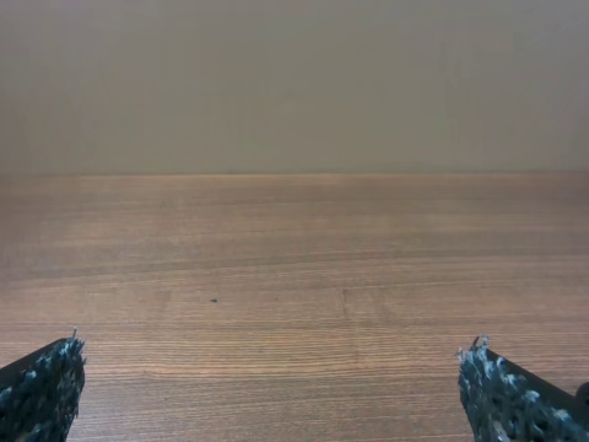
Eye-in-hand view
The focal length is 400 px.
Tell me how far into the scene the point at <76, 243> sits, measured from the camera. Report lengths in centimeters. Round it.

44 centimetres

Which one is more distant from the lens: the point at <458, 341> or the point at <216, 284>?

the point at <216, 284>

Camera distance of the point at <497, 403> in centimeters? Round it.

8 centimetres

